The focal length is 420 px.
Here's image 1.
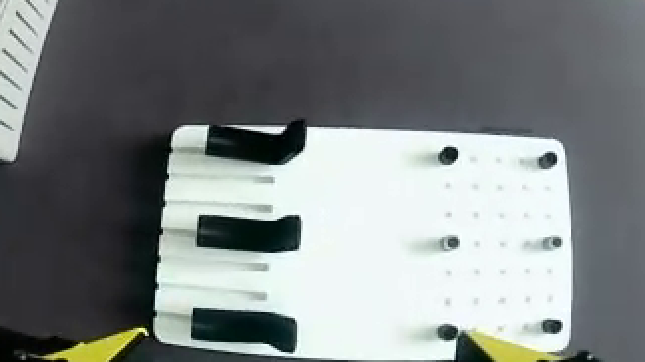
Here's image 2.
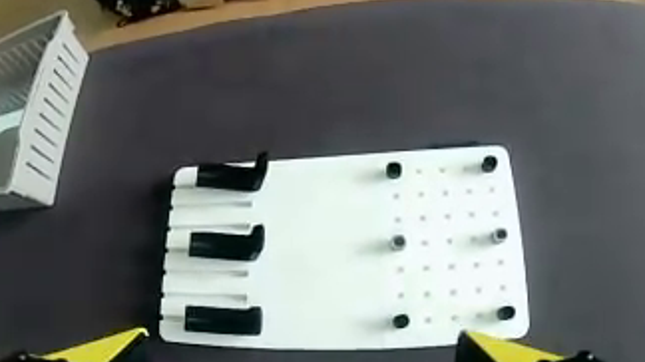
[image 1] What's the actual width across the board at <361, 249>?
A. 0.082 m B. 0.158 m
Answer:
B
